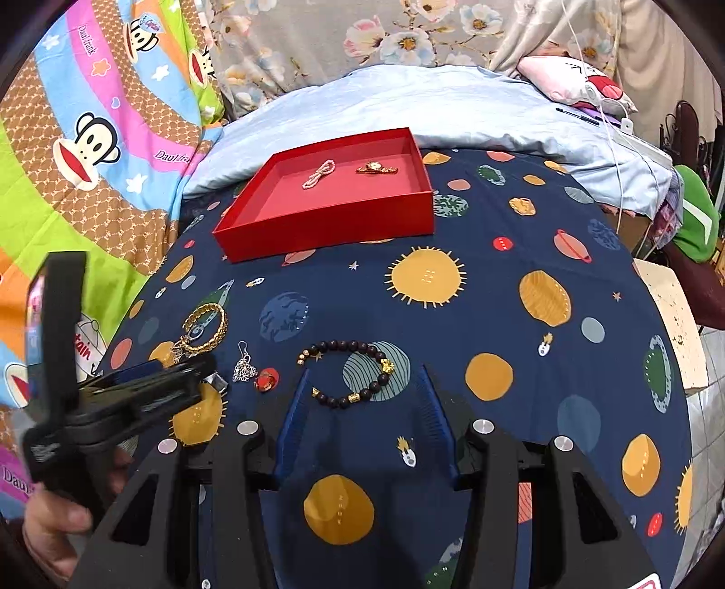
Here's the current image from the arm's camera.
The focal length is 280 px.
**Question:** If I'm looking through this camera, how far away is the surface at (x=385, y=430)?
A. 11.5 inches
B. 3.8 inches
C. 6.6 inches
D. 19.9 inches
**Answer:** C

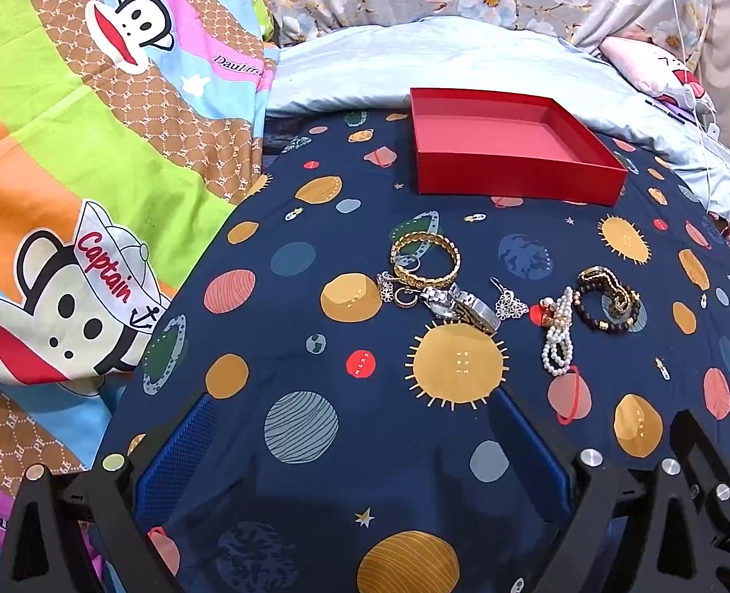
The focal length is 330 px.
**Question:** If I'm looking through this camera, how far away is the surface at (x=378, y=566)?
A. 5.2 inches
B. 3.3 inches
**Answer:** A

